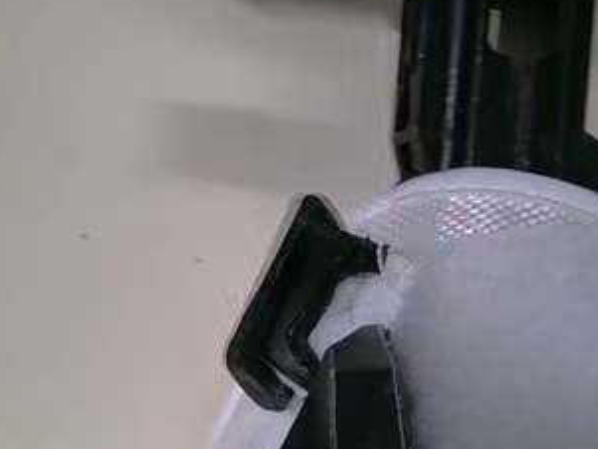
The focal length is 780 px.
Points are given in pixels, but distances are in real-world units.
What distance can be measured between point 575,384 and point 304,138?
4.88 inches

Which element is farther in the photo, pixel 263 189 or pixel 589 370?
pixel 263 189

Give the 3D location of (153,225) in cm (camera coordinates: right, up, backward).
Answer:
(-3.1, -0.1, -16.8)

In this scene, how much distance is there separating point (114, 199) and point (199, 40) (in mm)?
42

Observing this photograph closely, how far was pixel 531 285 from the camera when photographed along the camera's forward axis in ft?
0.224

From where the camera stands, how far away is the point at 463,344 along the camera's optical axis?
0.071 metres

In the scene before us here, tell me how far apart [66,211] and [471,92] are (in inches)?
3.51

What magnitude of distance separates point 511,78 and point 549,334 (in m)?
0.070

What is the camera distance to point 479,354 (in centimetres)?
6.8

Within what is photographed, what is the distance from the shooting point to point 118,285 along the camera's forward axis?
163 mm

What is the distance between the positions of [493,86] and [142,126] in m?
0.082

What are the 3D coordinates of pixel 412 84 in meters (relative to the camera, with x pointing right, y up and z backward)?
(0.018, 0.022, -0.126)

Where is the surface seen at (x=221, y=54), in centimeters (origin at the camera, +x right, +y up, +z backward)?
(-1.7, 3.8, -18.2)

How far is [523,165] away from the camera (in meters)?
0.120

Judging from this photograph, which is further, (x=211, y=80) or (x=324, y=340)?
(x=211, y=80)

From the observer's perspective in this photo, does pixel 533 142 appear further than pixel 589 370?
Yes

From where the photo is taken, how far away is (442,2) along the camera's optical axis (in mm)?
126

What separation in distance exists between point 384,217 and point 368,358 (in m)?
0.026

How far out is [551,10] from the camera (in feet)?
0.408

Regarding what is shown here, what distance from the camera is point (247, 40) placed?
184mm

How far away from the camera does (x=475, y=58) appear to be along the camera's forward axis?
12.4 cm

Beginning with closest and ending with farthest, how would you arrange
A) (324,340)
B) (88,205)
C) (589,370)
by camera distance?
1. (589,370)
2. (324,340)
3. (88,205)

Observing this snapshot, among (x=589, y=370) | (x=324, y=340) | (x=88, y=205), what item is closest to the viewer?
(x=589, y=370)
